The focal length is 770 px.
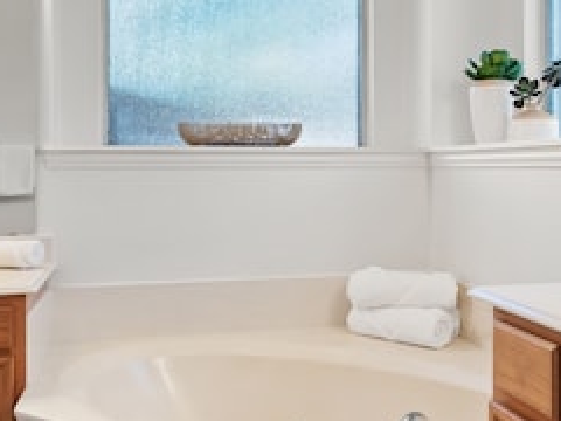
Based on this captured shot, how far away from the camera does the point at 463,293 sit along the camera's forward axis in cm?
284

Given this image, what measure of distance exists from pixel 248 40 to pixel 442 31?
0.79 metres

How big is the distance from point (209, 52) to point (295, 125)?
485 mm

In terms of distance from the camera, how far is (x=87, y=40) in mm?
2985

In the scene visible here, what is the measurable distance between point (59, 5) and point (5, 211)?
812mm

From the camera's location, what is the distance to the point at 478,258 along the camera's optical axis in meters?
2.77

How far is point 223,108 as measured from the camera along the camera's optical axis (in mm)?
3165

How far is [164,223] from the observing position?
2.93 meters

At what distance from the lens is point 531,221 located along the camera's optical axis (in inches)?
96.0

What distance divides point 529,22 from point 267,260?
135 centimetres

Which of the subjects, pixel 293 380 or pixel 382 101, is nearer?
pixel 293 380

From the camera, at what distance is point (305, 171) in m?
3.03

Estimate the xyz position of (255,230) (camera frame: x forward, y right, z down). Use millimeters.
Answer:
(3003, -91, 70)

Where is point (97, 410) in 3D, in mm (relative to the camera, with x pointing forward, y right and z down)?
(2210, -502, 544)

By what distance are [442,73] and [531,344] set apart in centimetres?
176

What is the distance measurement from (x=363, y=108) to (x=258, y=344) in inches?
44.2

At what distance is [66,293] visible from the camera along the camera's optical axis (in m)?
2.85

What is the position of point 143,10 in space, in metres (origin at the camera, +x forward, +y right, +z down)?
(3.09, -0.55, -0.81)

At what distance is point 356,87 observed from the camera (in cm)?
328
